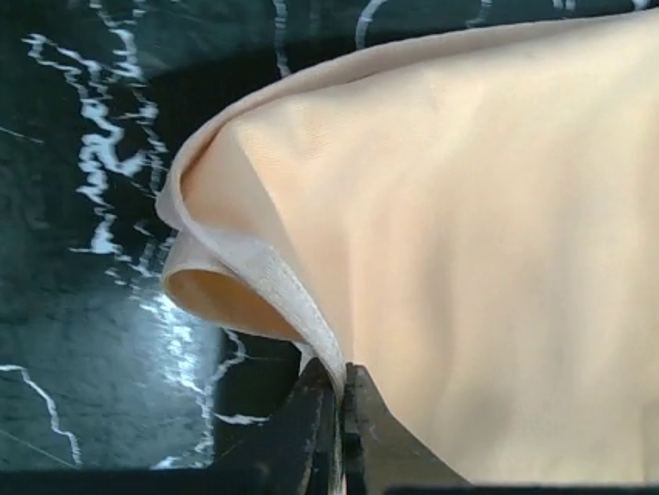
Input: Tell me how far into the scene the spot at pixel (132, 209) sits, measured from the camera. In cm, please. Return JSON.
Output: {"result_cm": 17.2}
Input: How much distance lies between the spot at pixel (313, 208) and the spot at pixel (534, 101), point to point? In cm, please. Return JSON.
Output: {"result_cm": 8.6}
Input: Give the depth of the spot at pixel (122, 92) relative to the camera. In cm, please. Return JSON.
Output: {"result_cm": 16.3}
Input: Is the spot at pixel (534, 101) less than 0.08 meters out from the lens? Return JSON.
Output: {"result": false}
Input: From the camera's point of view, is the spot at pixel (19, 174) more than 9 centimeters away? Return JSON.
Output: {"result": true}
